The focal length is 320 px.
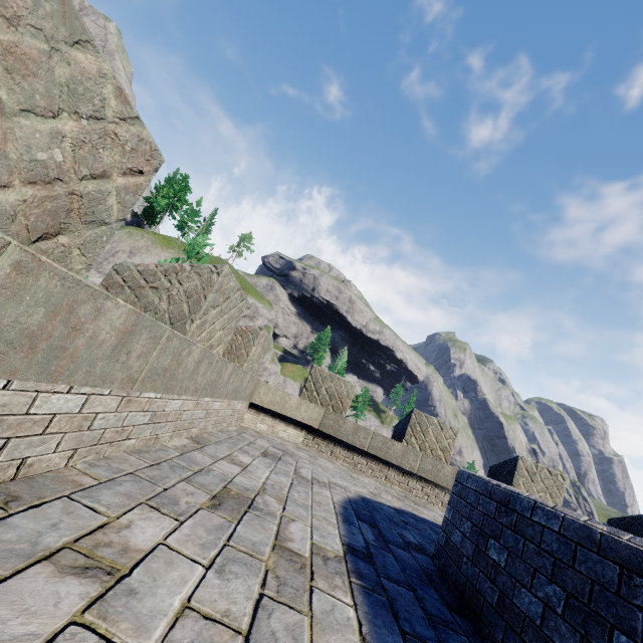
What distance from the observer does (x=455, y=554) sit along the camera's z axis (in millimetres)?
2988

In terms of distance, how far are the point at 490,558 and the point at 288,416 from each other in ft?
18.2

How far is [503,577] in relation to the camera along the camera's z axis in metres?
2.30

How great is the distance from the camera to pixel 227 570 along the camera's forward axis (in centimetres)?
170

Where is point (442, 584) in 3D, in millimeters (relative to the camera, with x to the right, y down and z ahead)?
(1090, 2365, 2895)

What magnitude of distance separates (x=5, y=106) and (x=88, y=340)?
1.07 meters

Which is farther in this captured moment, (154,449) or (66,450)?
(154,449)

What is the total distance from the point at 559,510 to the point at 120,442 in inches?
125

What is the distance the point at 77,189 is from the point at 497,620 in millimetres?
3703

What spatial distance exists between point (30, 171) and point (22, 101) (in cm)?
27

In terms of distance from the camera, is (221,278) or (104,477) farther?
(221,278)

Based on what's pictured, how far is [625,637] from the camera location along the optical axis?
1.47m

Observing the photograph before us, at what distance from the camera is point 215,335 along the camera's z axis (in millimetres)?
4238

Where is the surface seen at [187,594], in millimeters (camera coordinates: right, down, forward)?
(-598, 1217, 1435)

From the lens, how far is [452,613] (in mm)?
2377

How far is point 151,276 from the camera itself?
3.70 meters

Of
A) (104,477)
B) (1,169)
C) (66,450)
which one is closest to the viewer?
(1,169)

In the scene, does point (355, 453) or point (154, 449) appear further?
point (355, 453)

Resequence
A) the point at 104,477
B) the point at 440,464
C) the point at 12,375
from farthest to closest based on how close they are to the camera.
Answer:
the point at 440,464
the point at 104,477
the point at 12,375

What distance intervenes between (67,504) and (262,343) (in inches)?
213

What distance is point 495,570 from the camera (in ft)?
7.87

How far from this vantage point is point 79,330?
167 centimetres

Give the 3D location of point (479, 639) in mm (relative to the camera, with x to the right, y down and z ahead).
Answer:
(1082, 2175, 2199)
